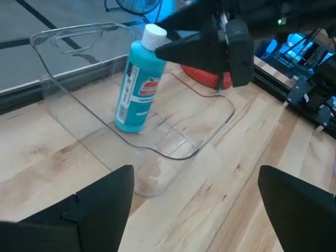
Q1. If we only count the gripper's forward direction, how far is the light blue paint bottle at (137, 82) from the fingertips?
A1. The light blue paint bottle at (137, 82): 8.5 inches.

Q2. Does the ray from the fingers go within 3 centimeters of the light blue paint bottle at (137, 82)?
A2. Nope

